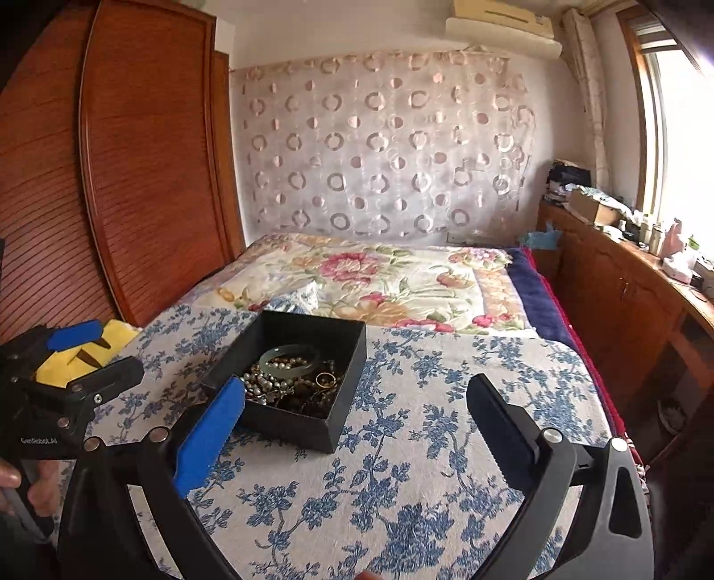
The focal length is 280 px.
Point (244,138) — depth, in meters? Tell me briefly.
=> The camera sees point (244,138) at a depth of 1.860 meters.
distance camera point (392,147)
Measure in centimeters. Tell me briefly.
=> The z-distance from the camera to point (392,147) is 175.6 centimeters.
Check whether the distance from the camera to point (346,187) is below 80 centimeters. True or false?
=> False
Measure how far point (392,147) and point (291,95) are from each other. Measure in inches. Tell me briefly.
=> From point (392,147) to point (291,95) it is 35.3 inches.
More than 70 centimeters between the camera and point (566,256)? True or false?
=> True
